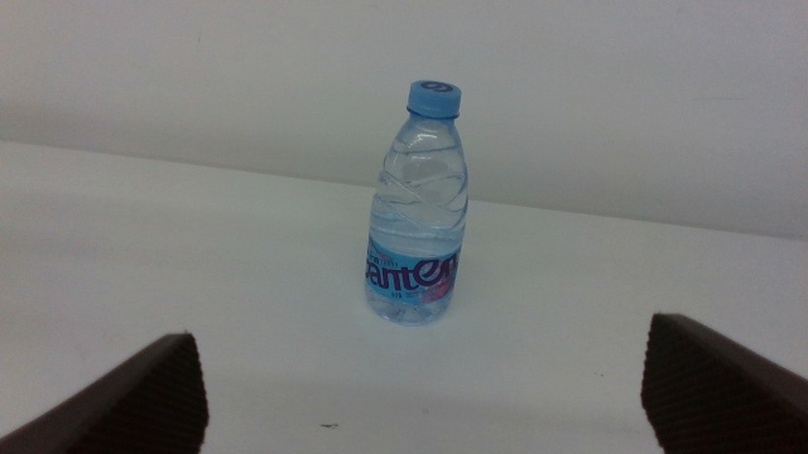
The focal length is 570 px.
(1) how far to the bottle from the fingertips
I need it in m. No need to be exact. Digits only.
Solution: 0.23
